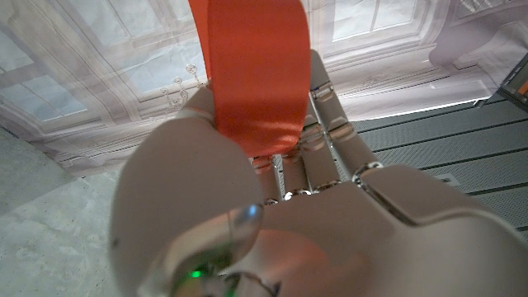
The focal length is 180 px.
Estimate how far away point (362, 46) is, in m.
0.460
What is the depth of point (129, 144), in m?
0.656
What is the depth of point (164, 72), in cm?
48.4
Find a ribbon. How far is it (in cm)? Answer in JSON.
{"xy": [256, 75], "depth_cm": 7.4}
